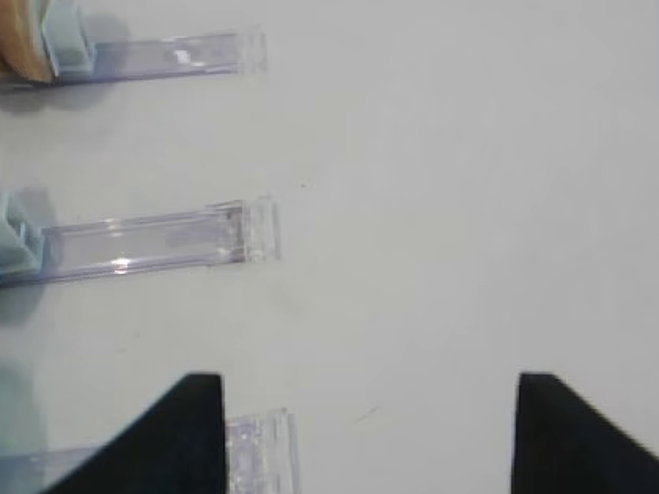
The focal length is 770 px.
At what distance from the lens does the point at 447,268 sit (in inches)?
15.43

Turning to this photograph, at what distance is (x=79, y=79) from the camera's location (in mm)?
488

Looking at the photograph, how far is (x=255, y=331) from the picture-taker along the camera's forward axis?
0.373m

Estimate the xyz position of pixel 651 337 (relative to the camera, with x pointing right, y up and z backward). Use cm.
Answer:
(15.5, -4.4, -36.3)

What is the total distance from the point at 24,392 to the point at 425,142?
9.80 inches

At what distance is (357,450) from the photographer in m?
0.334

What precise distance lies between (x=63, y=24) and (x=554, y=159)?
292mm

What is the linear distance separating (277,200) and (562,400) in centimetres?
32.9

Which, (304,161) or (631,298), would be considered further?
(304,161)

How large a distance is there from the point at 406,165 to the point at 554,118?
9.7 cm

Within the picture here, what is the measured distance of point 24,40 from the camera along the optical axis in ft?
1.418

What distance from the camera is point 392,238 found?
1.330ft

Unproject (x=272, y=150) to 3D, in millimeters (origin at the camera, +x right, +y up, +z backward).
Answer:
(-33, 56, -447)

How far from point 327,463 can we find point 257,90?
24.4 cm

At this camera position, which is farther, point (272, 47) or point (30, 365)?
point (272, 47)

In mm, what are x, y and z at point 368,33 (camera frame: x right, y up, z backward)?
(26, 141, -510)

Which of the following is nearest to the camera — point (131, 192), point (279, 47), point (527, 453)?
point (527, 453)

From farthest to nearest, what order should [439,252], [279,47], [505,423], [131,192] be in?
[279,47], [131,192], [439,252], [505,423]

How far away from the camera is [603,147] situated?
1.441 ft

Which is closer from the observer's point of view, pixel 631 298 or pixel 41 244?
pixel 631 298

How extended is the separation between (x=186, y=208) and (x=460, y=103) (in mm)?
176

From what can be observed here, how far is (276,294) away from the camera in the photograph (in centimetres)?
38.6

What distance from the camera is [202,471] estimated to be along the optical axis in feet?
0.349
